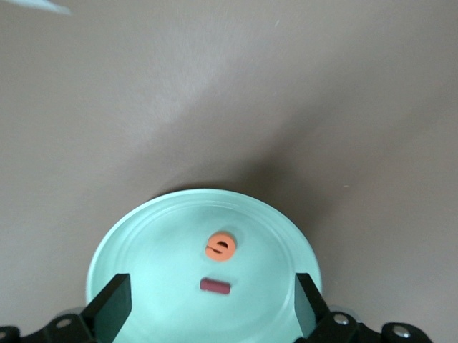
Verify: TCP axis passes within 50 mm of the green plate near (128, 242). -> no
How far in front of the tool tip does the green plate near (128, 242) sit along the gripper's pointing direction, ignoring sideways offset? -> roughly 71 mm
